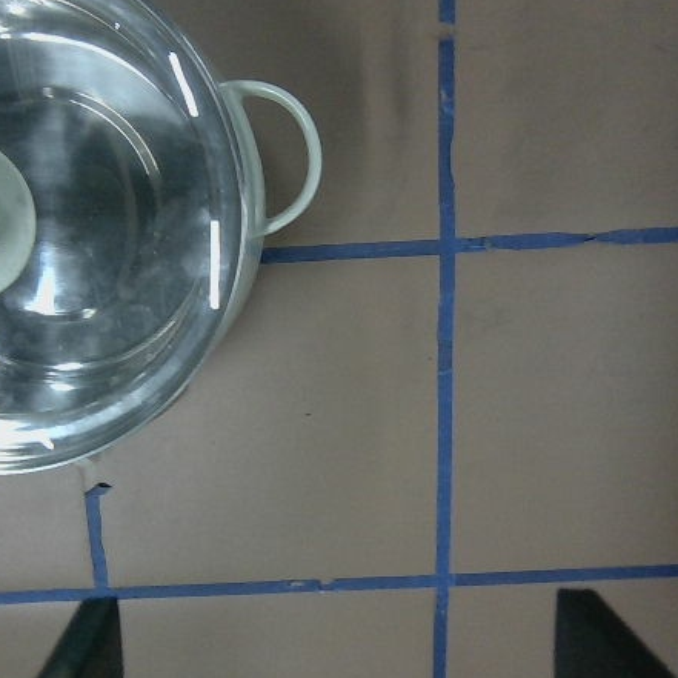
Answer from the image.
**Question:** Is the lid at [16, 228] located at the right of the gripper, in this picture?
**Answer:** No

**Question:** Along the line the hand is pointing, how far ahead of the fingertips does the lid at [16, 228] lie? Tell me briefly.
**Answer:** The approach-axis offset between the TCP and the lid at [16, 228] is 0.136 m.

